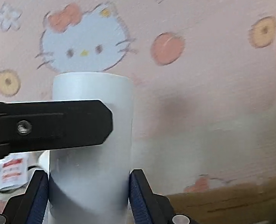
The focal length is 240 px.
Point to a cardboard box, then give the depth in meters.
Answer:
[275,191], 0.223 meters

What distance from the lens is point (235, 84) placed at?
0.48 metres

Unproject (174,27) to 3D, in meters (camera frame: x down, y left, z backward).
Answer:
(-0.166, -0.079, -0.444)

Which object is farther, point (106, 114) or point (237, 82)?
point (237, 82)

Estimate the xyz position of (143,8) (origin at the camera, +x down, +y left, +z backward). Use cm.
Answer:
(-19.9, -1.7, -42.3)

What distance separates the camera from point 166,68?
48.3 centimetres

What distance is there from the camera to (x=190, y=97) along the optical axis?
497 millimetres

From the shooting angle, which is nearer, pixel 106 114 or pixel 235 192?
pixel 106 114

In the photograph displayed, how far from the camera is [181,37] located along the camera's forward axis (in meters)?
0.45

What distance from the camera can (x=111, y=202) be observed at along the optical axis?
0.11 meters

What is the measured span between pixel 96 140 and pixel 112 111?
1.6cm

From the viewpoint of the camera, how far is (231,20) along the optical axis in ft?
1.40

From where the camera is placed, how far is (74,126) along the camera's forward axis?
0.10m

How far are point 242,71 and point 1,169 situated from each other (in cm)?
54.0

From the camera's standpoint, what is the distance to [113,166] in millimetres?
110

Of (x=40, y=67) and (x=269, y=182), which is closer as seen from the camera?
(x=269, y=182)

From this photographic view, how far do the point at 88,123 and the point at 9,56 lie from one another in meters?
0.45

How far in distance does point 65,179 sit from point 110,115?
38 millimetres
